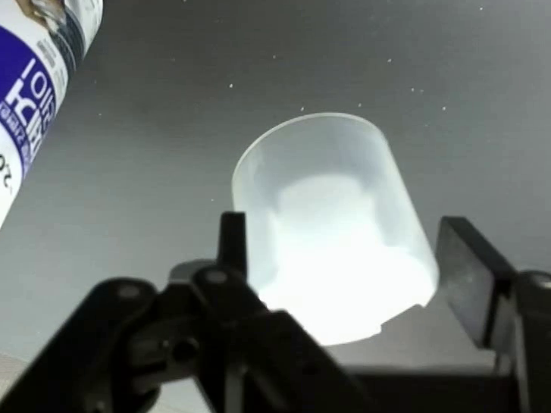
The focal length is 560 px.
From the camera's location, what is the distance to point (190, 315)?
116 millimetres

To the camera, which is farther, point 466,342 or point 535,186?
point 466,342

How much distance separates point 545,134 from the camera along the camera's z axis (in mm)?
362

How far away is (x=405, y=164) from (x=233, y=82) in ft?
0.424

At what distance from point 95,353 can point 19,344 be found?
45.0cm

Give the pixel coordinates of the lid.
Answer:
[333, 211]

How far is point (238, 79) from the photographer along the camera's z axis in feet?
1.062

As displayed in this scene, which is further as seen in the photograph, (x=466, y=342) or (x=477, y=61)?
(x=466, y=342)

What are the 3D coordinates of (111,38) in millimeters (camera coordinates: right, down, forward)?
(-91, -94, 302)

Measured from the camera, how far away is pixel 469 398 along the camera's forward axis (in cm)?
9.3

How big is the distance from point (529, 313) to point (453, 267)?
0.162ft

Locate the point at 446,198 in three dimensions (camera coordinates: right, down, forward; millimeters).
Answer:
(118, -6, 395)

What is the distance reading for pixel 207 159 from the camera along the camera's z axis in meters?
0.362

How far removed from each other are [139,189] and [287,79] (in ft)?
0.422

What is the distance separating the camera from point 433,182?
0.384 meters

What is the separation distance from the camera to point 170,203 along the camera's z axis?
0.385 metres

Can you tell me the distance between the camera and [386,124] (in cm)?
35.1

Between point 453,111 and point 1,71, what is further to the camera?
point 453,111
